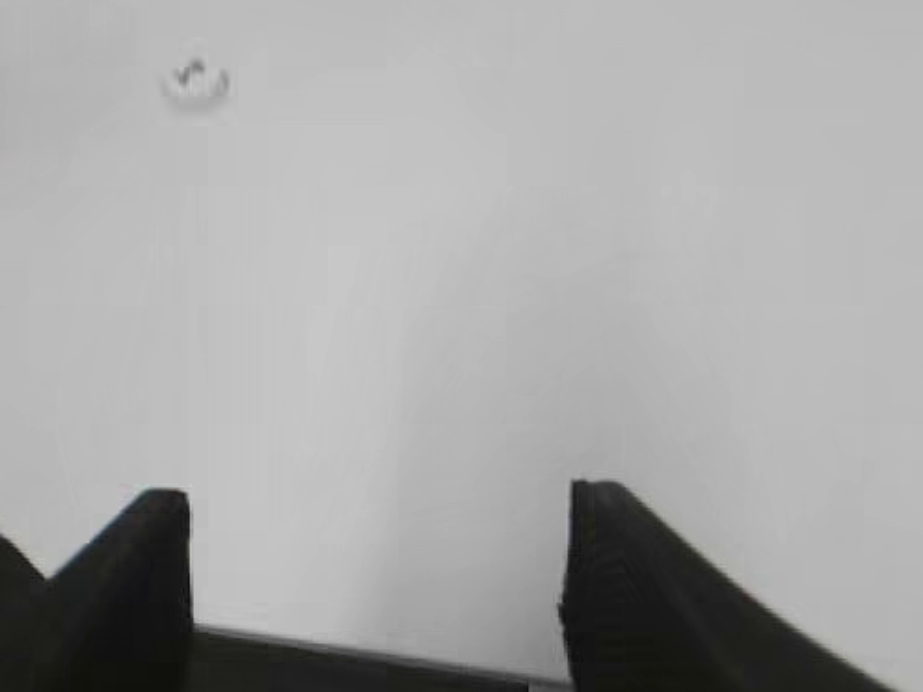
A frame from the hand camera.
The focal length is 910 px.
* **the cap at (x=192, y=80) horizontal offset from tool tip (cm; positive means right):** -7.8
* **depth reading for the cap at (x=192, y=80) (cm):** 40.4
